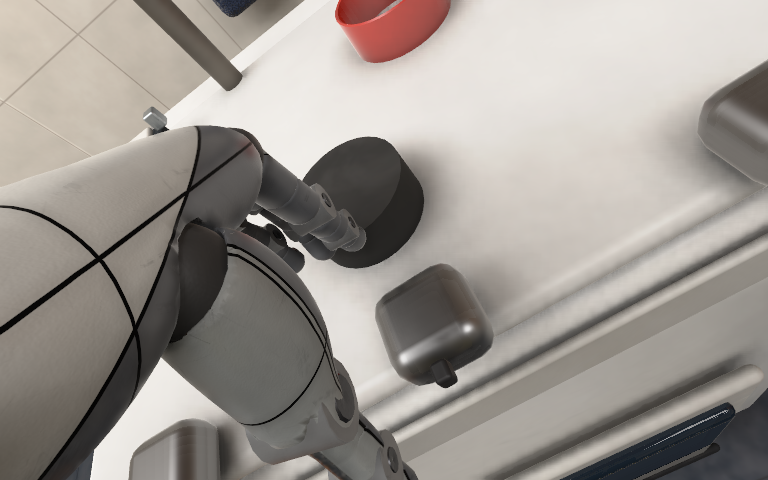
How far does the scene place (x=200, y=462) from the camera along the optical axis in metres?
0.238

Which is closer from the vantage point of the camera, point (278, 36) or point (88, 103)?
point (278, 36)

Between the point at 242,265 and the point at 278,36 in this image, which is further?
the point at 278,36

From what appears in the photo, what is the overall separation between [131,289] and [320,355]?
46mm

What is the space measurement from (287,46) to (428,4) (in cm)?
21.9

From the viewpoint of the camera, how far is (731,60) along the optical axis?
224 mm

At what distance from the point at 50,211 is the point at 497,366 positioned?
0.730 feet

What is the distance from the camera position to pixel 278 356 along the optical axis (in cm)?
8.8

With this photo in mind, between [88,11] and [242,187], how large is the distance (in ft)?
4.409

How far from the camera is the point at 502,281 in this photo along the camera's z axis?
0.227 metres

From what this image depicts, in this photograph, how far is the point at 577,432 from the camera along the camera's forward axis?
1.450 ft

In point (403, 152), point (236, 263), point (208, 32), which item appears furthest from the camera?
point (208, 32)

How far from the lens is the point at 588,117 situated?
0.823 ft

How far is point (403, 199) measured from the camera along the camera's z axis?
0.257 metres

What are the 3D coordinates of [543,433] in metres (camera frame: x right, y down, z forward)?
(0.149, 0.181, 0.393)

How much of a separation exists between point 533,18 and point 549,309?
0.223m

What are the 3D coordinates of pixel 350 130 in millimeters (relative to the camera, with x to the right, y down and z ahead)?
(-29, -94, 362)

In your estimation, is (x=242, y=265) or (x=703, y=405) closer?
(x=242, y=265)

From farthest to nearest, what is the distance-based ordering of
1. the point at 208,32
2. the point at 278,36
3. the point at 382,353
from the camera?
the point at 208,32
the point at 278,36
the point at 382,353

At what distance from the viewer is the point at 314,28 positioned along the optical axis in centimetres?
49.4

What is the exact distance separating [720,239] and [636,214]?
0.045 meters

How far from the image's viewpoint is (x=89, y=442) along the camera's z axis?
0.059 meters

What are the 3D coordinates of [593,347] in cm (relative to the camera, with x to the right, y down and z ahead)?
(11.4, 5.9, 22.9)
